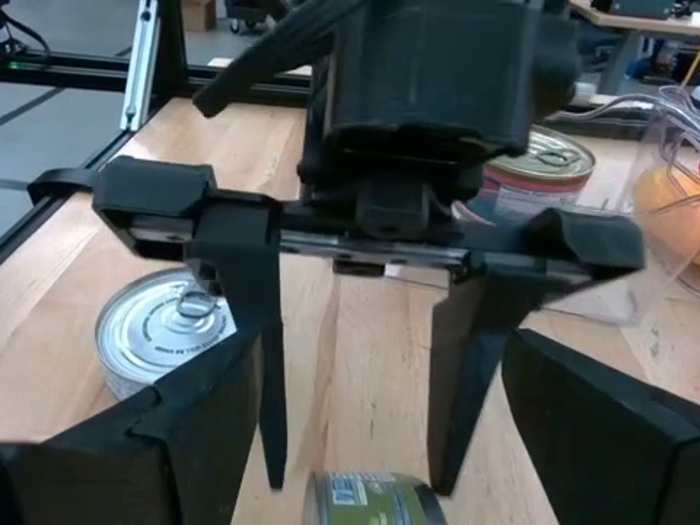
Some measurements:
closest between the spot at pixel (x=213, y=458) and the spot at pixel (x=512, y=493): The spot at pixel (x=213, y=458).
the spot at pixel (x=600, y=394) z-depth: 7 cm.
the spot at pixel (x=554, y=390) camera distance: 8 cm.
measured distance the spot at pixel (x=680, y=372) to the spot at pixel (x=600, y=394): 31 cm.
range to the spot at pixel (x=538, y=372): 9 cm.
